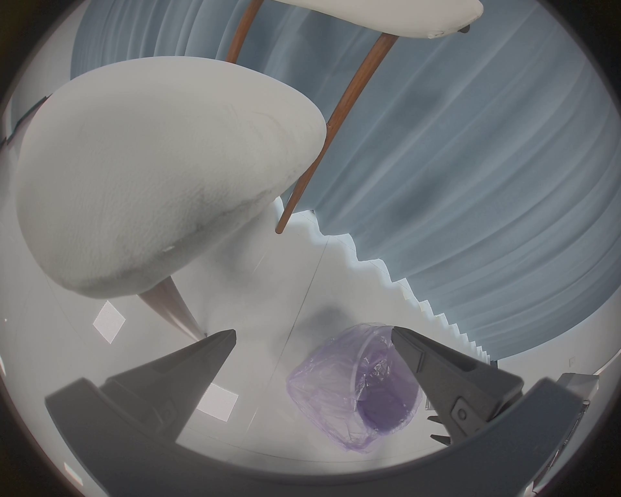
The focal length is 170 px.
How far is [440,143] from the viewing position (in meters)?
0.354

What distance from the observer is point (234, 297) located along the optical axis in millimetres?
435

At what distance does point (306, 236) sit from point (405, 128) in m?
0.495

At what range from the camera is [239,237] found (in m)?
0.530

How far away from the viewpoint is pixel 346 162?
0.516 metres

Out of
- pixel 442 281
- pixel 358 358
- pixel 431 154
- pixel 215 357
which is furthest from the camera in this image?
pixel 442 281

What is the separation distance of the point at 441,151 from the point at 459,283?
56.8cm

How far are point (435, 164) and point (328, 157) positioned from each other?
0.339 meters

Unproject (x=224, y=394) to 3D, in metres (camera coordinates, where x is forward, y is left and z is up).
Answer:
(0.299, 0.206, -0.353)

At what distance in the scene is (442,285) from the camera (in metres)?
0.655

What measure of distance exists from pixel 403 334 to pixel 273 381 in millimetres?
447

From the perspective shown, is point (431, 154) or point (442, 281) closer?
point (431, 154)

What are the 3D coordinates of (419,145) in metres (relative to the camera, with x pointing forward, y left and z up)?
(0.346, -0.285, 0.270)

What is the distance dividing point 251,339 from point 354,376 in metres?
0.287

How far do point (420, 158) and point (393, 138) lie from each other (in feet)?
0.352

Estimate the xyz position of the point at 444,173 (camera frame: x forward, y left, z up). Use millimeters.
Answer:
(393, -404, 227)

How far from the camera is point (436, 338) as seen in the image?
753 mm

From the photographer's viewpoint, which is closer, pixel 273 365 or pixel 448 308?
pixel 273 365

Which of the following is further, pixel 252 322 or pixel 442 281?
pixel 442 281

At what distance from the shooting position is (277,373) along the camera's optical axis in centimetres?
38.5

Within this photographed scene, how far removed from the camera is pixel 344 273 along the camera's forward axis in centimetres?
67.1

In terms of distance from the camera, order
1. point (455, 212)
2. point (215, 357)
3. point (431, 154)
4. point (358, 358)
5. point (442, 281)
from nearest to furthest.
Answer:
point (215, 357)
point (358, 358)
point (431, 154)
point (455, 212)
point (442, 281)

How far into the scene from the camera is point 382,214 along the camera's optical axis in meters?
0.599
